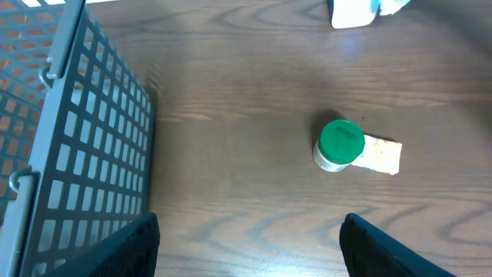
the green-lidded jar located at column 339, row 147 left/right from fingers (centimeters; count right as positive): 13.5
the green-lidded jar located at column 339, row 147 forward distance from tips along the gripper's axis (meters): 0.254
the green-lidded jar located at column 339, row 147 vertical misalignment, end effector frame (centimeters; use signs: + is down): 10.1
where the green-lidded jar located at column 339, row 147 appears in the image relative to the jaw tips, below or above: above
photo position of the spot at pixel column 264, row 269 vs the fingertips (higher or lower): lower
